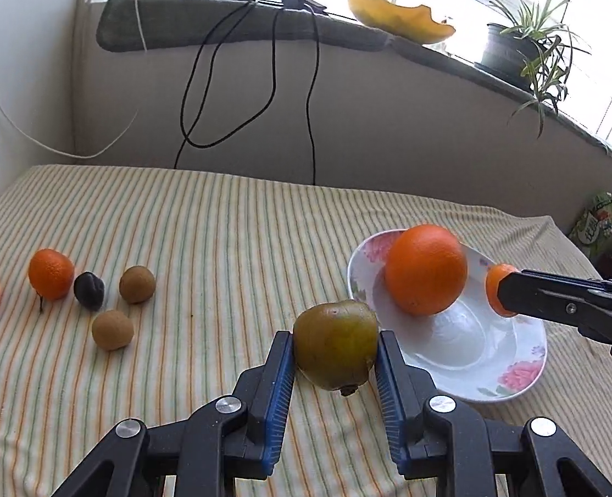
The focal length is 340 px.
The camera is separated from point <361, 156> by 21.1 inches.
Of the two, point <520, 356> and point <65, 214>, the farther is point <65, 214>.
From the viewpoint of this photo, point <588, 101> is 49.4 inches away.
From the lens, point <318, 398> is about 7.5 inches away.
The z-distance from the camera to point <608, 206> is 24.9 inches.
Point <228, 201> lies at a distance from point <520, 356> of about 11.7 inches.
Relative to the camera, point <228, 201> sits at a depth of 12.8 inches.
